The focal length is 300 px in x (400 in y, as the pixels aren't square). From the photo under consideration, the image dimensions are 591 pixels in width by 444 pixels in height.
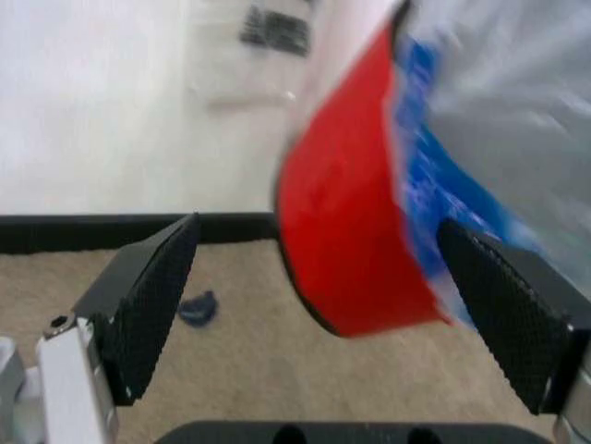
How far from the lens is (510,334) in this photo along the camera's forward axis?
0.087 meters

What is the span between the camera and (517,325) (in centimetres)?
8.4

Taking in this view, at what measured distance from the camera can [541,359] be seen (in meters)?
0.077

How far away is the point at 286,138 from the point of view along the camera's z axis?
0.494 m

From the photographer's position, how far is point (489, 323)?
0.095 metres

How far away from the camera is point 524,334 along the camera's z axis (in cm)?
8.2

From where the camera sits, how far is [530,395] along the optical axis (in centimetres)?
8.0

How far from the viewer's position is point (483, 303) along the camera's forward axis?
0.322 ft

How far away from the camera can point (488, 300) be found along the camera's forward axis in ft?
0.314
